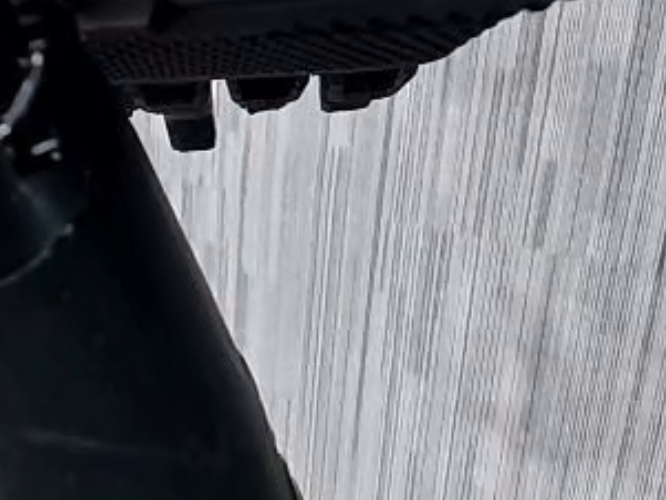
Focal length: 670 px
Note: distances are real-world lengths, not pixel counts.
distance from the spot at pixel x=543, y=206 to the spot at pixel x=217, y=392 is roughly 68.4 centimeters
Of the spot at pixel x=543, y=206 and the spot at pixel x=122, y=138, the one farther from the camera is the spot at pixel x=543, y=206.
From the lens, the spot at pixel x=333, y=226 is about 92.7 centimeters away.
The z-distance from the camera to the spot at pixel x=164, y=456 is 6.9 centimeters.
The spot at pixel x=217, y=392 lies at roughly 7.3 centimeters from the camera.
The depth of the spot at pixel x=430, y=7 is 7.4 centimeters.
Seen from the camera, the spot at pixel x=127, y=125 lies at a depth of 6.6 centimeters.
